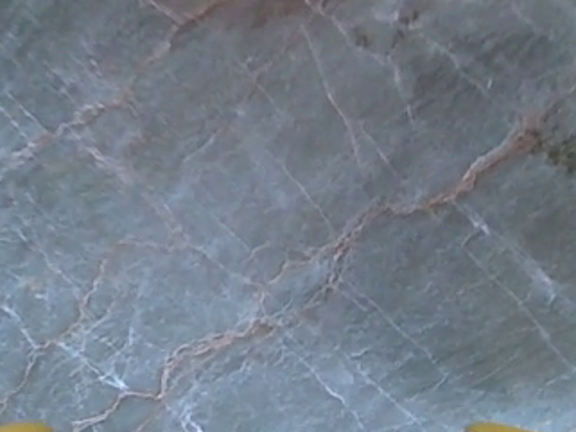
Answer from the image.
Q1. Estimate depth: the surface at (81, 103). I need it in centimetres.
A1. ~14.3 centimetres.

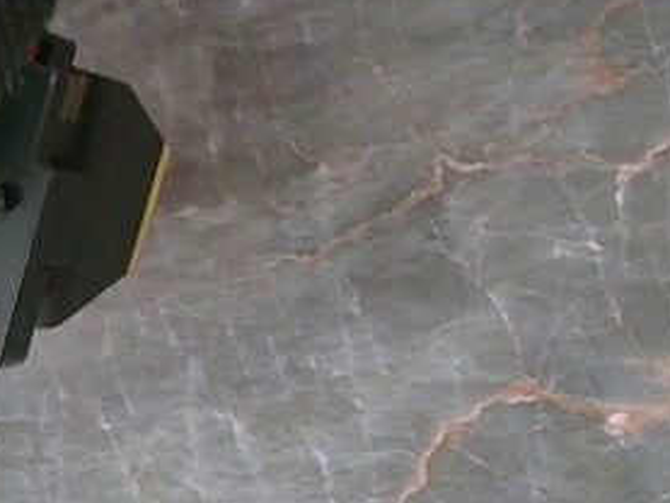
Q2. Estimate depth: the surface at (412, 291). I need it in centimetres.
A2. ~27.2 centimetres.

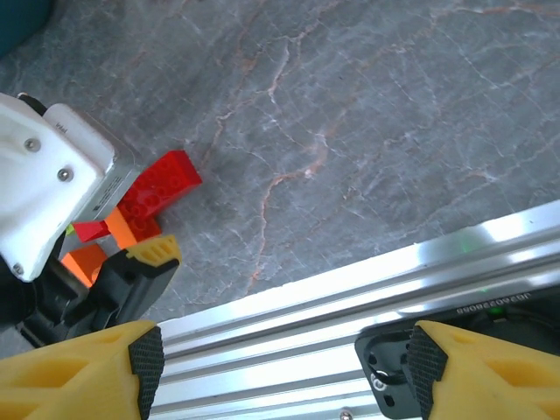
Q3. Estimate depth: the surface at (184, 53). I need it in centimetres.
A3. ~26.7 centimetres.

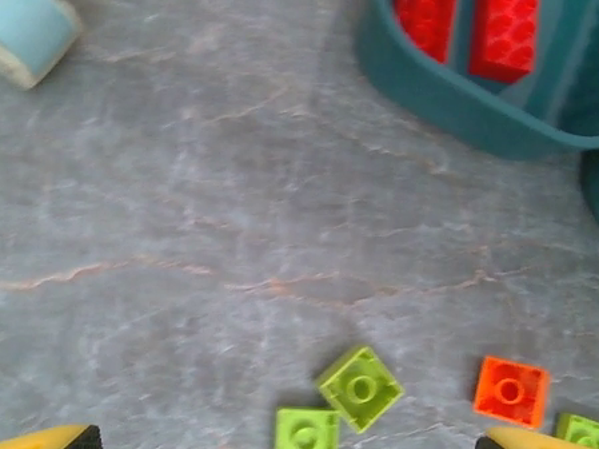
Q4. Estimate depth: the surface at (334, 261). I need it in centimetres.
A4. ~29.6 centimetres.

